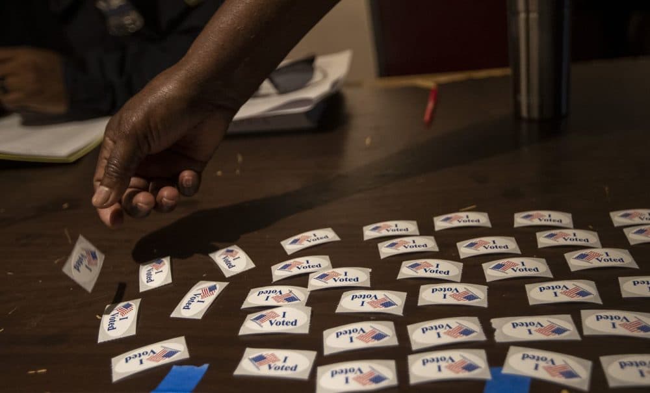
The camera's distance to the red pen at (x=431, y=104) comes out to 107 cm.
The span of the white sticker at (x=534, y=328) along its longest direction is 6 cm.
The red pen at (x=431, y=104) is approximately 1 cm in width.
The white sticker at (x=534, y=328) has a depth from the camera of 62 cm.
